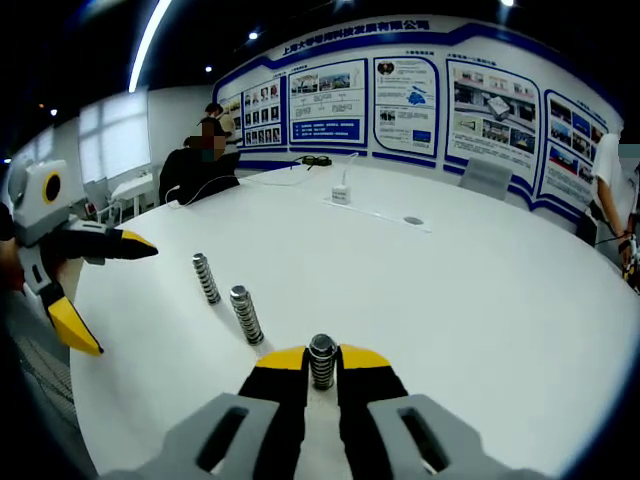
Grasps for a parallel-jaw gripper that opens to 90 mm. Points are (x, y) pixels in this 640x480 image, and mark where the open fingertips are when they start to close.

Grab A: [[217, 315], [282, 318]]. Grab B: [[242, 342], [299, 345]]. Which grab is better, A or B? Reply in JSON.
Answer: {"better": "A", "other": "misses"}

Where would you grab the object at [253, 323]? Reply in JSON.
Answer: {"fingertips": [[241, 333], [254, 303]]}

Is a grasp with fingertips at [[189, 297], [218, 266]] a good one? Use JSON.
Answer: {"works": true}

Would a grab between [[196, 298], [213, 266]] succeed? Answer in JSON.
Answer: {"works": true}

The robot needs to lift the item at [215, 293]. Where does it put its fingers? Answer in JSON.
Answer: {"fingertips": [[193, 286], [218, 275]]}

